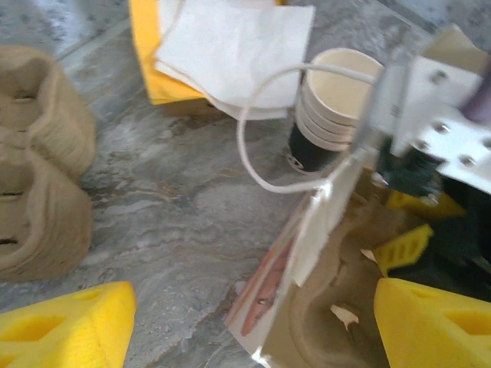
1. To point the jaws dead-on at the brown cup carrier at (43, 109), how much should they move horizontally and vertically in the gripper's frame? In m, please.
Translate 0.191 m to the left and 0.017 m up.
2. How much farther forward along the gripper's pointing direction is the brown cup carrier at (43, 109) than the fingertips? In m, please.
Approx. 0.203 m.
